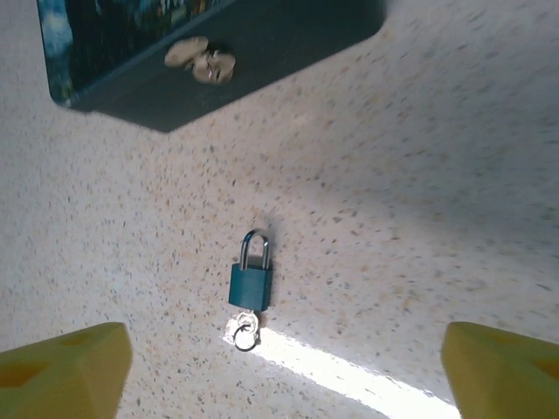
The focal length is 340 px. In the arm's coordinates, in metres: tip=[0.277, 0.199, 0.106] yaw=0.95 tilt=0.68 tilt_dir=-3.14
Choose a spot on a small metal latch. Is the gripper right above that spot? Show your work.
Small metal latch: at (201, 61)
Where the gripper would land: (364, 290)
Offset right in the picture ≈ -0.062 m
Offset up in the picture ≈ 0.114 m
Picture right, in the arm's axes = (cos(yaw), sin(yaw)) = (cos(0.95), sin(0.95)) = (0.582, 0.813)
Picture up, in the arm's axes = (-sin(yaw), cos(yaw)) = (-0.813, 0.582)
Move = offset right × picture right + offset up × picture up = -0.062 × (0.582, 0.813) + 0.114 × (-0.813, 0.582) = (-0.129, 0.016) m
New position = tip + move = (0.277, 0.199) + (-0.129, 0.016) = (0.148, 0.215) m
Length of the move = √((-0.129)² + 0.016²) = 0.130 m
Lined up (within 0.02 m)? 0.130 ≥ 0.02, so no
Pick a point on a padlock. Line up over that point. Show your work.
Padlock: at (251, 284)
Where the gripper would land: (364, 290)
Offset right in the picture ≈ -0.063 m
Offset up in the picture ≈ 0.002 m
Picture right, in the arm's axes = (cos(yaw), sin(yaw)) = (cos(0.95), sin(0.95)) = (0.582, 0.813)
Picture up, in the arm's axes = (-sin(yaw), cos(yaw)) = (-0.813, 0.582)
Move = offset right × picture right + offset up × picture up = -0.063 × (0.582, 0.813) + 0.002 × (-0.813, 0.582) = (-0.038, -0.050) m
New position = tip + move = (0.277, 0.199) + (-0.038, -0.050) = (0.239, 0.149) m
Length of the move = √((-0.038)² + (-0.050)²) = 0.063 m
Already lined up (within 0.02 m)? 0.063 ≥ 0.02, so no
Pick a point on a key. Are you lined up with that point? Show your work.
Key: at (244, 328)
Where the gripper would land: (364, 290)
Offset right in the picture ≈ -0.073 m
Offset up in the picture ≈ -0.027 m
Picture right, in the arm's axes = (cos(yaw), sin(yaw)) = (cos(0.95), sin(0.95)) = (0.582, 0.813)
Picture up, in the arm's axes = (-sin(yaw), cos(yaw)) = (-0.813, 0.582)
Move = offset right × picture right + offset up × picture up = -0.073 × (0.582, 0.813) + (-0.027) × (-0.813, 0.582) = (-0.021, -0.075) m
New position = tip + move = (0.277, 0.199) + (-0.021, -0.075) = (0.256, 0.124) m
Length of the move = √((-0.021)² + (-0.075)²) = 0.078 m
Lined up (within 0.02 m)? 0.078 ≥ 0.02, so no
